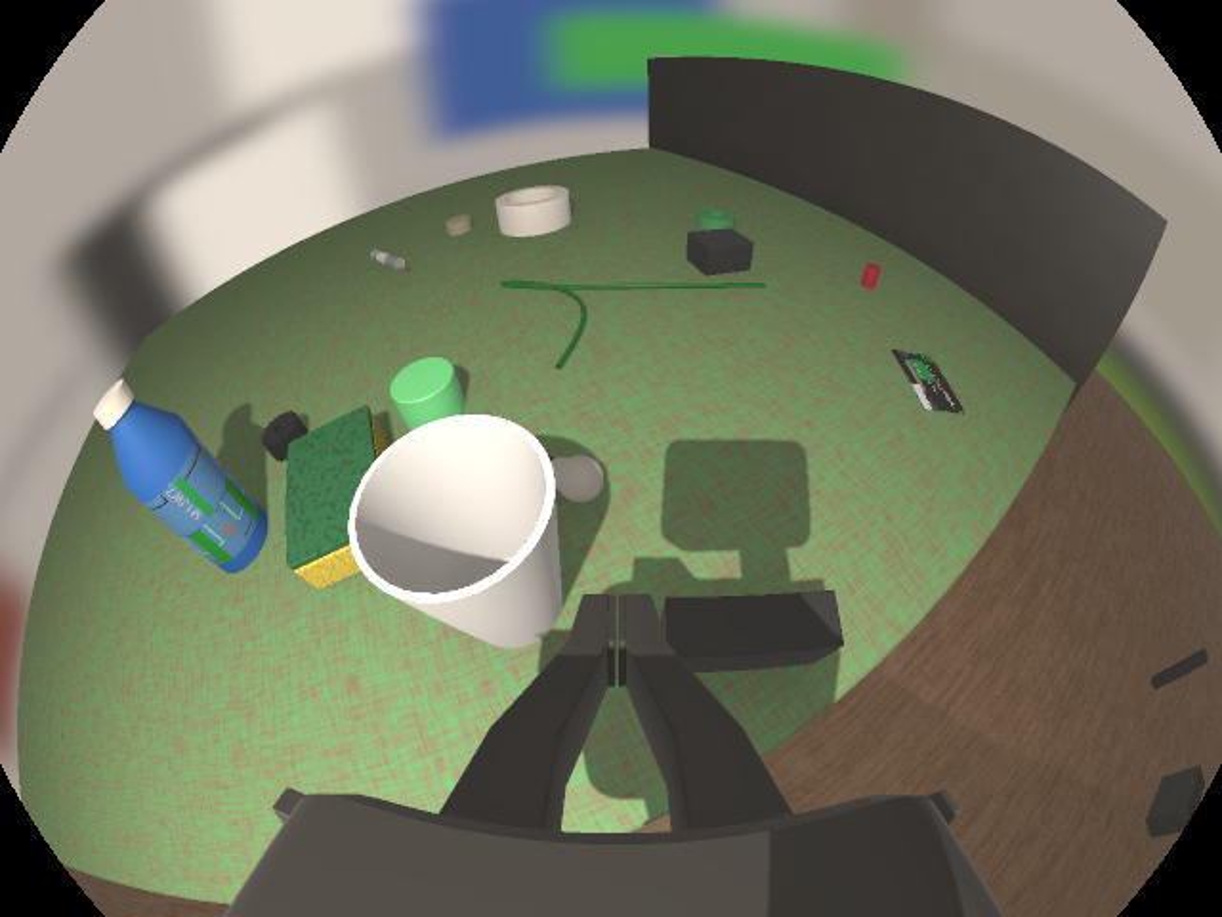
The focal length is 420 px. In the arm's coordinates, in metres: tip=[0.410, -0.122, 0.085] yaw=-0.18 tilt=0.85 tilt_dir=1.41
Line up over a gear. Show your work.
Gear: at (283, 434)
Where the gripper would land if it went straight down: (622, 672)
Gap right in the image ≈ -0.281 m
Gap up in the image ≈ 0.153 m
Image right, in the arm's axes = (cos(yaw), sin(yaw)) = (cos(-0.18), sin(-0.18)) = (0.984, -0.179)
Image up, in the arm's axes = (-sin(yaw), cos(yaw)) = (0.179, 0.984)
Move = gap right × image right + gap up × image up = -0.281 × (0.984, -0.179) + 0.153 × (0.179, 0.984) = (-0.249, 0.201) m
New position = tip + move = (0.410, -0.122) + (-0.249, 0.201) = (0.161, 0.079) m
Length of the move = √((-0.249)² + 0.201²) = 0.320 m
Lined up before moving (within 0.02 m)? 0.320 ≥ 0.02, so no
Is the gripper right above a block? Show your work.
Block: at (753, 629)
Where the gripper would land if it went straight down: (622, 672)
Gap right in the image ≈ 0.057 m
Gap up in the image ≈ 0.008 m
Image right, in the arm's axes = (cos(yaw), sin(yaw)) = (cos(-0.18), sin(-0.18)) = (0.984, -0.179)
Image up, in the arm's axes = (-sin(yaw), cos(yaw)) = (0.179, 0.984)
Move = gap right × image right + gap up × image up = 0.057 × (0.984, -0.179) + 0.008 × (0.179, 0.984) = (0.058, -0.002) m
New position = tip + move = (0.410, -0.122) + (0.058, -0.002) = (0.468, -0.124) m
Length of the move = √(0.058² + (-0.002)²) = 0.058 m
Lined up (within 0.02 m)? 0.058 ≥ 0.02, so no
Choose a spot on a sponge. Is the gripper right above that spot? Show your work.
Sponge: at (327, 493)
Where the gripper would land if it went straight down: (622, 672)
Gap right in the image ≈ -0.183 m
Gap up in the image ≈ 0.086 m
Image right, in the arm's axes = (cos(yaw), sin(yaw)) = (cos(-0.18), sin(-0.18)) = (0.984, -0.179)
Image up, in the arm's axes = (-sin(yaw), cos(yaw)) = (0.179, 0.984)
Move = gap right × image right + gap up × image up = -0.183 × (0.984, -0.179) + 0.086 × (0.179, 0.984) = (-0.165, 0.117) m
New position = tip + move = (0.410, -0.122) + (-0.165, 0.117) = (0.245, -0.005) m
Length of the move = √((-0.165)² + 0.117²) = 0.202 m
Lined up (within 0.02 m)? 0.202 ≥ 0.02, so no
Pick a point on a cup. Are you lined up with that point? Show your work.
Cup: at (464, 528)
Where the gripper would land if it went straight down: (622, 672)
Gap right in the image ≈ -0.077 m
Gap up in the image ≈ 0.061 m
Image right, in the arm's axes = (cos(yaw), sin(yaw)) = (cos(-0.18), sin(-0.18)) = (0.984, -0.179)
Image up, in the arm's axes = (-sin(yaw), cos(yaw)) = (0.179, 0.984)
Move = gap right × image right + gap up × image up = -0.077 × (0.984, -0.179) + 0.061 × (0.179, 0.984) = (-0.065, 0.074) m
New position = tip + move = (0.410, -0.122) + (-0.065, 0.074) = (0.345, -0.048) m
Length of the move = √((-0.065)² + 0.074²) = 0.098 m
Lined up (within 0.02 m)? 0.098 ≥ 0.02, so no
